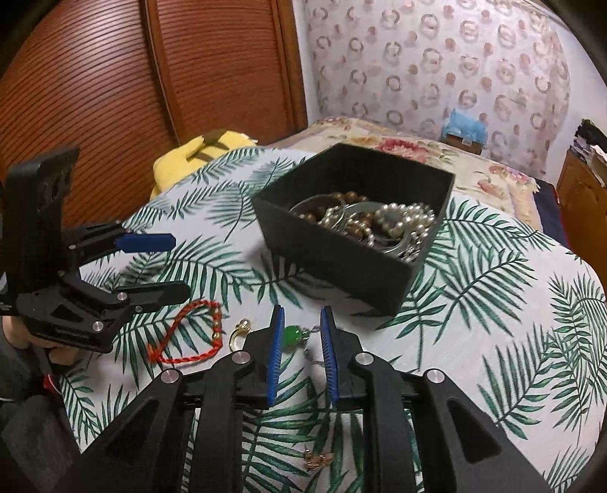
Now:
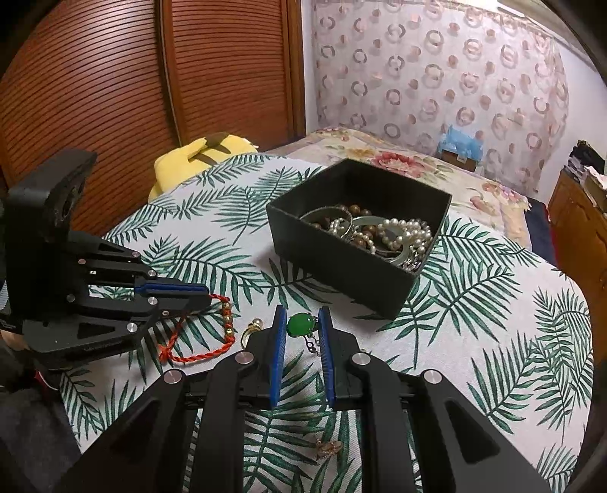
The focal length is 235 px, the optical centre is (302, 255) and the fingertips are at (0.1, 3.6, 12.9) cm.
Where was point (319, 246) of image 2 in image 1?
[310, 238]
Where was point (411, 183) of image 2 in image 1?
[411, 164]
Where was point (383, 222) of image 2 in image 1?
[381, 208]
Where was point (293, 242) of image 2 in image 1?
[282, 234]
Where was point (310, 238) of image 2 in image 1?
[300, 229]
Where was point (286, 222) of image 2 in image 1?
[273, 214]
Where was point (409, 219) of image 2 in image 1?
[411, 203]
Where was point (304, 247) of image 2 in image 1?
[294, 239]
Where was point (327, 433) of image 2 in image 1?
[318, 443]
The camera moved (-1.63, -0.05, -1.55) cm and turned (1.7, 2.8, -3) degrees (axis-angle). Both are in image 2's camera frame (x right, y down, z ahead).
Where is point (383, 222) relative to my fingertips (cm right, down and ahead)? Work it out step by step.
Match in image 1: (381, 208)
Lens distortion: small
Without the rotation = (381, 208) rotated by (-1.7, -2.8, 3) degrees = (370, 220)
Parallax in x = 370 - 383 = -13 px
Pixels from centre = 370 - 302 = 68 px
Depth = (focal length * move right - pixels from centre * move ahead) / parallax = (235 * (-1.63) - 68 * (-1.55)) / (-13) = (-383.05 - (-105.4)) / (-13) = -277.65 / (-13) = 21.4 cm
Right of the camera ~ 7.8 cm
Down from the camera ~ -3.2 cm
Offset = (right, down, depth) - fingertips = (7.8, -3.2, 21.4) - (0.1, 3.6, 12.9) = (7.7, -6.8, 8.5) cm
Would closing now pinch that exact spot? no
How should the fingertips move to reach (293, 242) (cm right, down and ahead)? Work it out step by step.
Match in image 1: (282, 234)
Lens distortion: small
Without the rotation = (282, 234) rotated by (-1.7, -2.8, 3) degrees = (271, 240)
Parallax in x = 271 - 293 = -22 px
Pixels from centre = 271 - 302 = -31 px
Depth = (focal length * move right - pixels from centre * move ahead) / parallax = (235 * (-1.63) - (-31) * (-1.55)) / (-22) = (-383.05 - 48.05) / (-22) = -431.1 / (-22) = 19.6 cm
Right of the camera = (x - centre x) * depth / focal length = (293 - 302) * 19.6 / 235 = -0.8 cm
Down from the camera = (y - centre y) * depth / focal length = (242 - 255) * 19.6 / 235 = -1.1 cm
Offset = (right, down, depth) - fingertips = (-0.8, -1.1, 19.6) - (0.1, 3.6, 12.9) = (-0.9, -4.7, 6.7) cm
Would closing now pinch that exact spot? no
